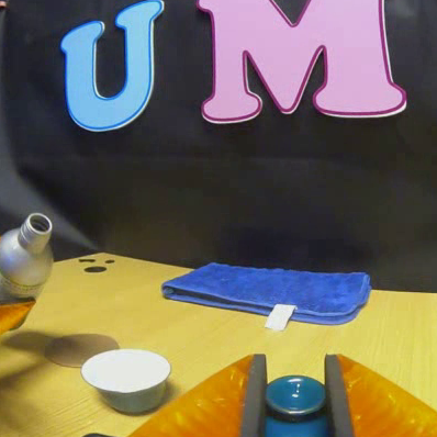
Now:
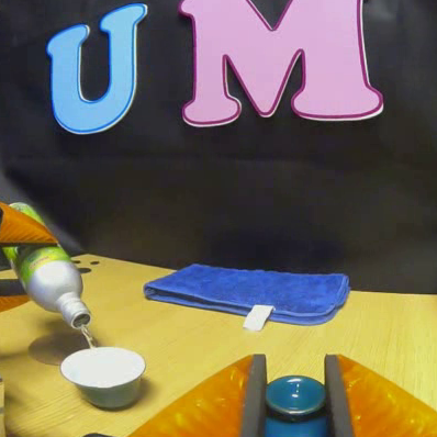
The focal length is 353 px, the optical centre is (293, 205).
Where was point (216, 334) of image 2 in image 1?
[238, 334]
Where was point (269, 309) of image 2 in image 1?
[291, 308]
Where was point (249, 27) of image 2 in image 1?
[269, 23]
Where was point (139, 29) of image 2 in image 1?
[156, 25]
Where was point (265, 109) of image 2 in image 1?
[286, 105]
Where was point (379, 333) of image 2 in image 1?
[402, 332]
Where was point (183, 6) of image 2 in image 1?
[201, 1]
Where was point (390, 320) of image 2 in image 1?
[413, 319]
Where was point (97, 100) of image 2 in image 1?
[113, 97]
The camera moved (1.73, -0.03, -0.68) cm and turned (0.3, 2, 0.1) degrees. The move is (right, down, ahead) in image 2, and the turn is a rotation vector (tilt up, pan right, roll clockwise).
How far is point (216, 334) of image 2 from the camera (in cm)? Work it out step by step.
In image 1: (238, 334)
Lens distortion: too large to triangulate
Depth ≈ 48.1 cm
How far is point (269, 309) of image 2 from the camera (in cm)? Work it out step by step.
In image 1: (291, 308)
Lens distortion: too large to triangulate
Depth ≈ 55.2 cm
